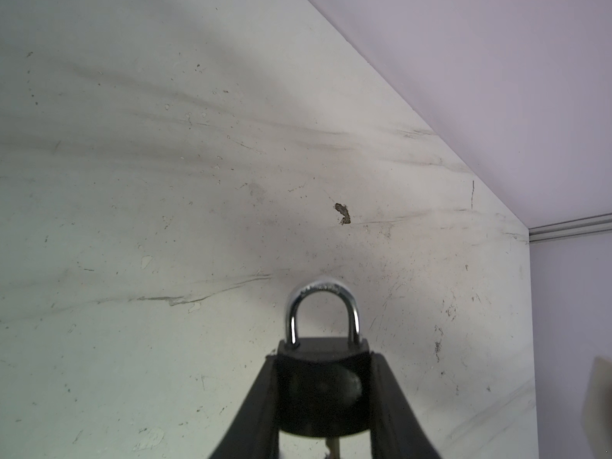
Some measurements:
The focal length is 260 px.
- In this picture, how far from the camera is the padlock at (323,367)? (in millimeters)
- 80 millimeters from the camera.
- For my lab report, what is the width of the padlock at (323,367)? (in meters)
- That'd be about 0.030 meters.
